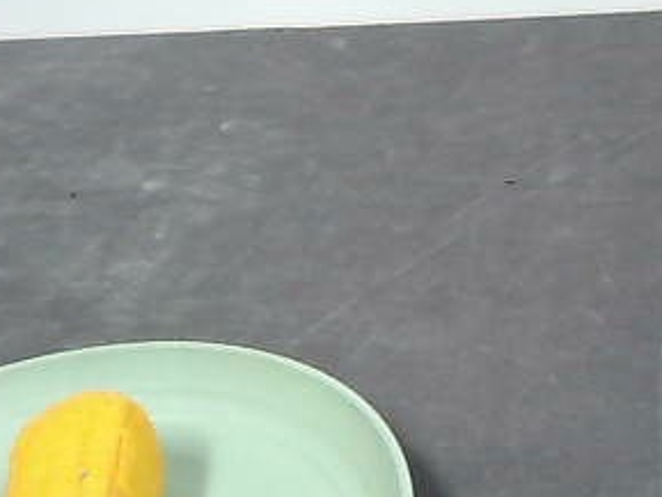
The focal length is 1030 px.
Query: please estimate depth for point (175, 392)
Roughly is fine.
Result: Estimated at 37 centimetres.
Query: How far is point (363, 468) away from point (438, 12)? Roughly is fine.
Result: I get 54 centimetres.
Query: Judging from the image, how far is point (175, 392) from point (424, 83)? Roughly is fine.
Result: Somewhere around 36 centimetres.
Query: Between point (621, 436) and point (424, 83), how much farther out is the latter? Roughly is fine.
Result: Around 34 centimetres deeper.
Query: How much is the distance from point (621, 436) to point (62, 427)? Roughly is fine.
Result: roughly 17 centimetres
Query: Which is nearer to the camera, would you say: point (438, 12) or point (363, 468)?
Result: Going with point (363, 468).
